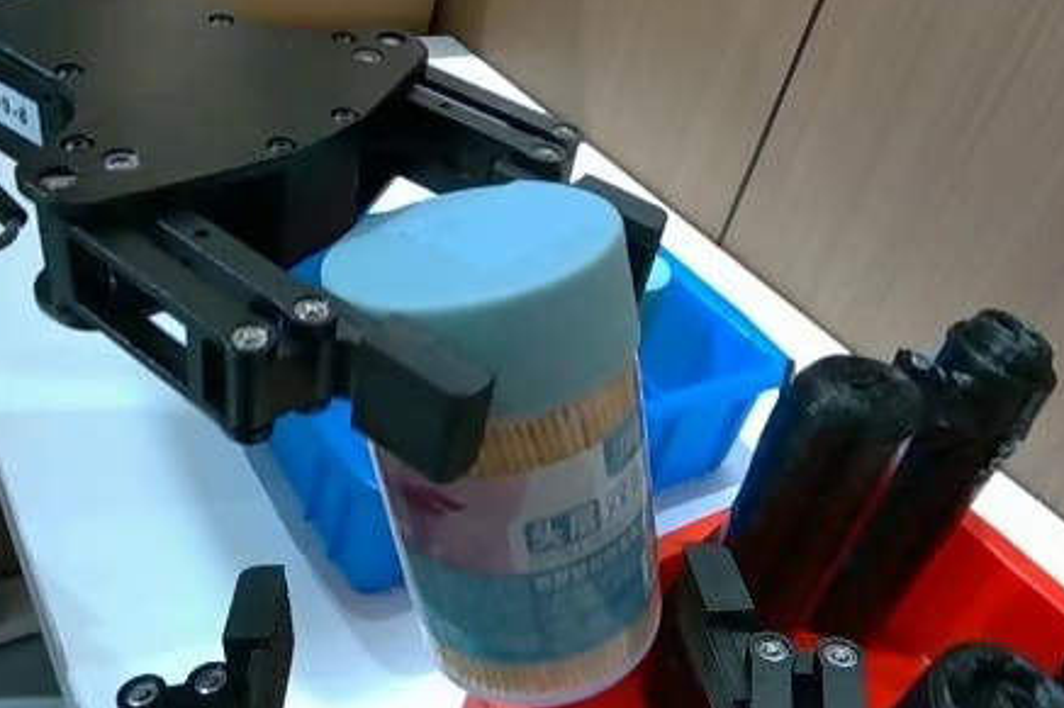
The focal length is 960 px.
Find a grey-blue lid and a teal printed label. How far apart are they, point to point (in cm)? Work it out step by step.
Grey-blue lid: pixel (512, 271), depth ≈ 14.0 cm
Teal printed label: pixel (529, 563), depth ≈ 15.2 cm
Difference across the image ≈ 4.6 cm
Depth difference = 15.2 - 14.0 = 1.2 cm
Straight-line distance = √(difference across the image² + depth difference²) = √(4.6² + 1.2²) = 4.8 cm
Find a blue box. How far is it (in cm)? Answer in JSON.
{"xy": [680, 354], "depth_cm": 51.3}
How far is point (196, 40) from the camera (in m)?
0.182
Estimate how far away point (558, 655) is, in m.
0.160
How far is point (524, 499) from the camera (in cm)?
14.6
